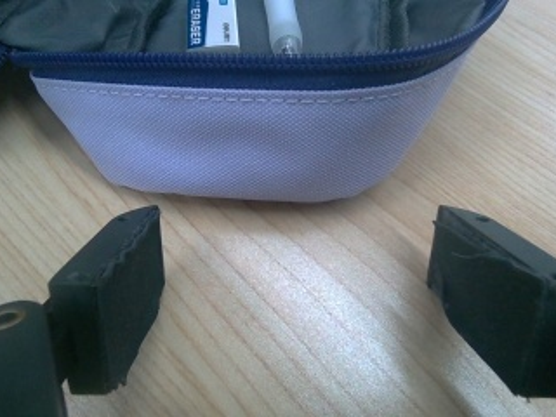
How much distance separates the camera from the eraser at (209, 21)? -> 12.9 cm
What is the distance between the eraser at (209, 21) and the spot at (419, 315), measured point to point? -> 11.5 cm
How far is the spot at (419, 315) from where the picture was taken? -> 10.0 cm
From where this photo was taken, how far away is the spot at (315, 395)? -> 9.0 cm
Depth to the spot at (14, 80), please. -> 13.9 cm
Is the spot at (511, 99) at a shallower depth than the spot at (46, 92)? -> no
